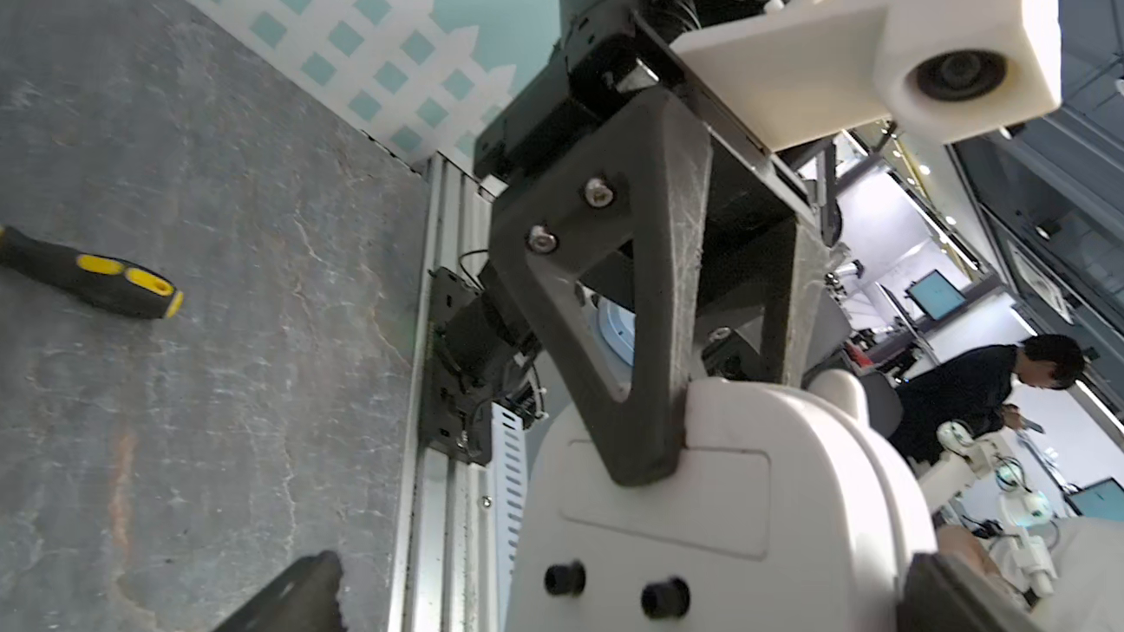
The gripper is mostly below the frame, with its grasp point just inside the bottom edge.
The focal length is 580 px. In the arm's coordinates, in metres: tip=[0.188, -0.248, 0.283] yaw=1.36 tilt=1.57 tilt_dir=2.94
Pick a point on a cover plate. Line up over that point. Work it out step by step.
Cover plate: at (665, 502)
Where the gripper would land: below the picture
Gap right in the picture ≈ 0.010 m
Gap up in the picture ≈ 0.023 m
Picture right, in the arm's axes = (cos(yaw), sin(yaw)) = (cos(1.36), sin(1.36)) = (0.209, 0.978)
Picture up, in the arm's axes = (-sin(yaw), cos(yaw)) = (-0.978, 0.209)
Move = gap right × picture right + gap up × picture up = 0.010 × (0.209, 0.978) + 0.023 × (-0.978, 0.209) = (-0.020, 0.015) m
New position = tip + move = (0.188, -0.248) + (-0.020, 0.015) = (0.168, -0.233) m
Distance to move = √((-0.020)² + 0.015²) = 0.025 m
Lined up before the move (within 0.02 m)? 0.025 ≥ 0.02, so no
